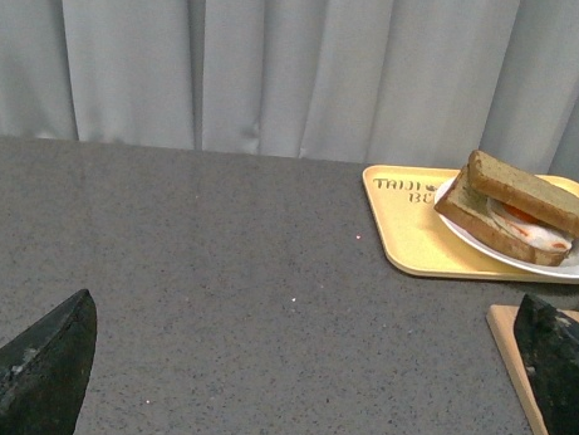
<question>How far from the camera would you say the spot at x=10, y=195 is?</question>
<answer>~593 millimetres.</answer>
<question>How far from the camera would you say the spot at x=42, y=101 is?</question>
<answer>~702 millimetres.</answer>
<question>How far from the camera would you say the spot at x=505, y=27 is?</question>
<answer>~639 millimetres.</answer>
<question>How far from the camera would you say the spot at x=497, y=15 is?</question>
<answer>~631 millimetres.</answer>
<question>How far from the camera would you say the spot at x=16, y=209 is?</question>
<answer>~569 millimetres.</answer>
